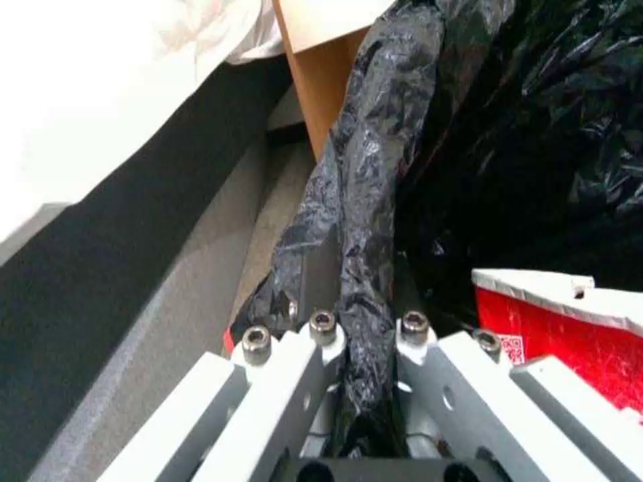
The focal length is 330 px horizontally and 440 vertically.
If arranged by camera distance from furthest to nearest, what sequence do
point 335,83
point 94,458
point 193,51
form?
point 335,83 → point 193,51 → point 94,458

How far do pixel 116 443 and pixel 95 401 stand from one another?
0.040m

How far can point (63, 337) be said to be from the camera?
0.293 meters

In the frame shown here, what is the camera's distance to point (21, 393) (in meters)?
0.264

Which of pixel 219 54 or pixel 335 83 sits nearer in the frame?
pixel 219 54

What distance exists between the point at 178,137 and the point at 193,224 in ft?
0.308

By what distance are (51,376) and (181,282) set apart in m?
0.170

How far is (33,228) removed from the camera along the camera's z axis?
0.257 metres

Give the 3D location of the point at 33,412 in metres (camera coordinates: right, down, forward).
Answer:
(-0.246, 0.108, 0.273)

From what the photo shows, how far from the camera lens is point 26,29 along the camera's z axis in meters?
0.240

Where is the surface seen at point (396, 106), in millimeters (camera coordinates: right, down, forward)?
(26, -37, 117)

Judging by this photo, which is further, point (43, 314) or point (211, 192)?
point (211, 192)

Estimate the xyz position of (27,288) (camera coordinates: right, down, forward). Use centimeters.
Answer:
(-24.4, 2.8, 26.4)

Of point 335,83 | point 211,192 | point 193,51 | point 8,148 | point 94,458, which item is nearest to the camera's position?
point 8,148

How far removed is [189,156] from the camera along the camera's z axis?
1.484ft

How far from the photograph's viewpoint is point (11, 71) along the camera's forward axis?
23.0 centimetres

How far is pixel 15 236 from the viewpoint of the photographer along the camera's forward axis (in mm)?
247

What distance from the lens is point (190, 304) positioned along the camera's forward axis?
45.8 centimetres

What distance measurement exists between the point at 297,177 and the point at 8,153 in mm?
664

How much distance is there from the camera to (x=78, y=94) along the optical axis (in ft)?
0.888

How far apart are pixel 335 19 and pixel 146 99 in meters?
0.314

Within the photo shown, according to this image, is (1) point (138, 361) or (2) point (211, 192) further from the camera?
(2) point (211, 192)

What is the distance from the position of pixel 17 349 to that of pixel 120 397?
10.0cm
